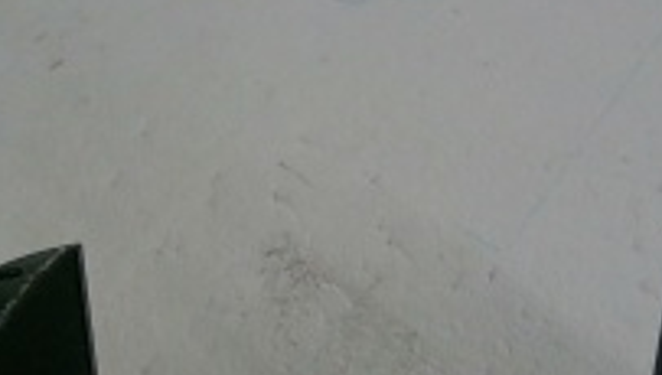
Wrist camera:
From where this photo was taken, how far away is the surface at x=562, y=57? 224 mm
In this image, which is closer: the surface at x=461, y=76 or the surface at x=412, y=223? the surface at x=412, y=223
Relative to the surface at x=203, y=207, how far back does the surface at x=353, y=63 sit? 30 mm
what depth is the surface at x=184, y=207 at 192 mm
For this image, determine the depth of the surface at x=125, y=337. 169 mm
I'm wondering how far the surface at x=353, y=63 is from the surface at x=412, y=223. 60 mm
